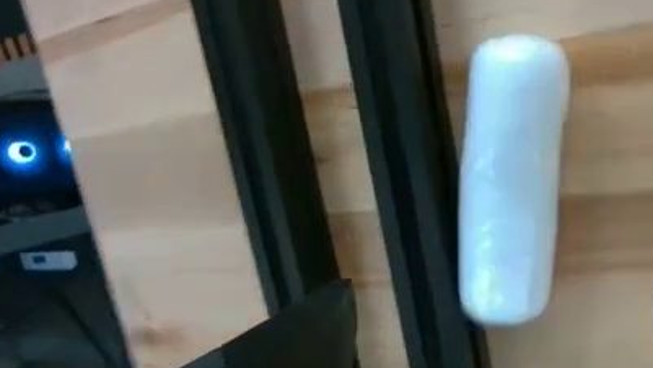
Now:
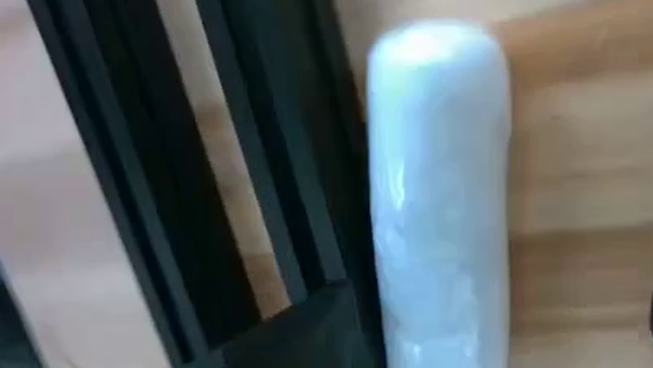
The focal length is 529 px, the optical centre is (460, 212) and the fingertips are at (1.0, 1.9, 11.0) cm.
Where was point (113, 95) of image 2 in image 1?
[248, 78]
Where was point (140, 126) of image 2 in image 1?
[266, 103]
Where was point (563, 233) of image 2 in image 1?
[599, 194]
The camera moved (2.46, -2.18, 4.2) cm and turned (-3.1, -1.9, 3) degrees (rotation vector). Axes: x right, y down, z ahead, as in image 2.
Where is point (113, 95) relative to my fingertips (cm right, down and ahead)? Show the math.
In image 1: (248, 78)
Lens distortion: small
With the camera's turn undone = (248, 78) rotated by (3.1, 1.9, -3) degrees = (258, 60)
Parallax in x = 258 - 113 = 145 px
Pixels from centre = 258 - 460 = -202 px
Depth = (focal length * move right - pixels from centre * move ahead) / parallax = (529 * 2.46 - (-202) * 4.2) / 145 = (1301.34 - (-848.4)) / 145 = 2149.74 / 145 = 14.8 cm
Right of the camera = (x - centre x) * depth / focal length = (113 - 460) * 14.8 / 529 = -9.7 cm
Down from the camera = (y - centre y) * depth / focal length = (95 - 212) * 14.8 / 529 = -3.3 cm
From the fingertips = (right, down, depth) - fingertips = (-9.7, -3.3, 14.8) - (1.0, 1.9, 11.0) = (-10.7, -5.2, 3.8) cm
Would the fingertips close on that exact spot? no
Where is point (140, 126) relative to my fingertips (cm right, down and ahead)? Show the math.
In image 1: (266, 103)
Lens distortion: small
With the camera's turn undone = (266, 103) rotated by (3.1, 1.9, -3) degrees = (277, 84)
Parallax in x = 277 - 140 = 137 px
Pixels from centre = 277 - 460 = -183 px
Depth = (focal length * move right - pixels from centre * move ahead) / parallax = (529 * 2.46 - (-183) * 4.2) / 137 = (1301.34 - (-768.6)) / 137 = 2069.94 / 137 = 15.1 cm
Right of the camera = (x - centre x) * depth / focal length = (140 - 460) * 15.1 / 529 = -9.1 cm
Down from the camera = (y - centre y) * depth / focal length = (126 - 212) * 15.1 / 529 = -2.5 cm
From the fingertips = (right, down, depth) - fingertips = (-9.1, -2.5, 15.1) - (1.0, 1.9, 11.0) = (-10.1, -4.4, 4.1) cm
Would the fingertips close on that exact spot? no
